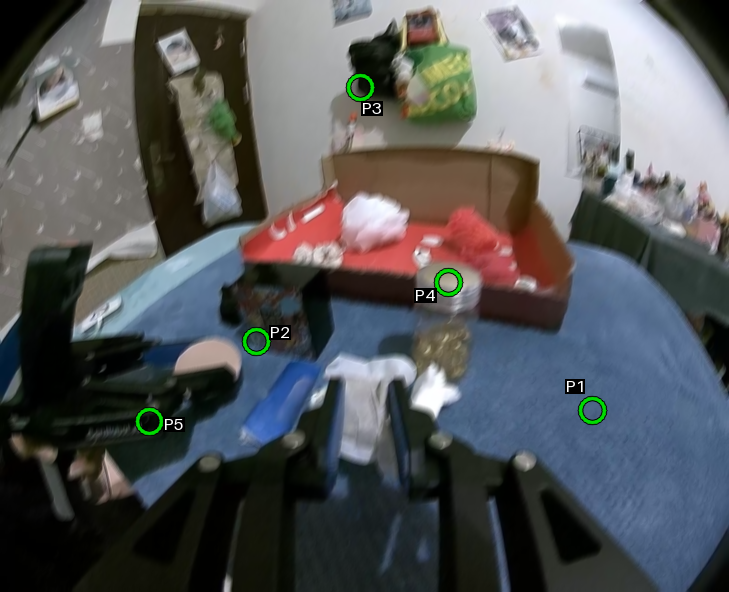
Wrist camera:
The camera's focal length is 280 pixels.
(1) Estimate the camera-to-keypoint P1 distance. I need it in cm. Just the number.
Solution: 14.4
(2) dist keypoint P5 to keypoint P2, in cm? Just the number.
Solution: 13.5
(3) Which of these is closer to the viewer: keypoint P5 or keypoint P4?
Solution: keypoint P5
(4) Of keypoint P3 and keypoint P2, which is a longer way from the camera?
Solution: keypoint P3
